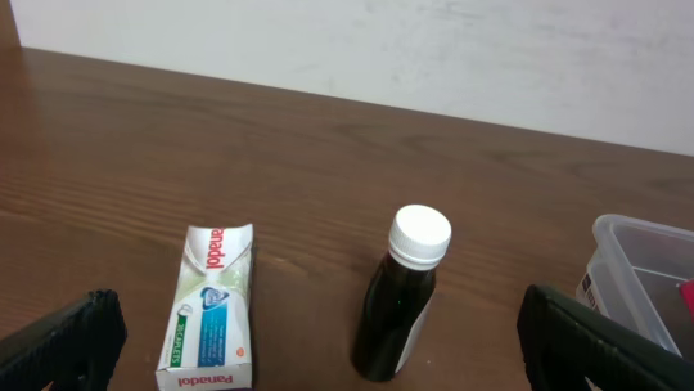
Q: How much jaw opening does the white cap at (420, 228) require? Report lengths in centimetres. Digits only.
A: 2.8
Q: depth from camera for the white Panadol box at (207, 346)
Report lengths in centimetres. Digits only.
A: 23.2
